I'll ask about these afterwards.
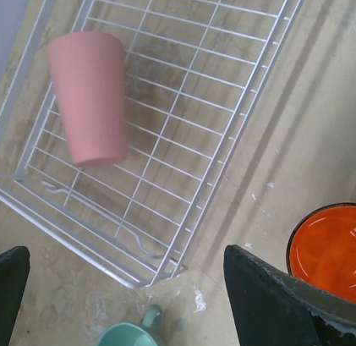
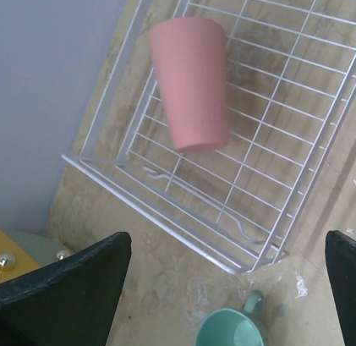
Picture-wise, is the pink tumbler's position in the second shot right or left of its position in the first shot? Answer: right
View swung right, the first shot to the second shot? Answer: no
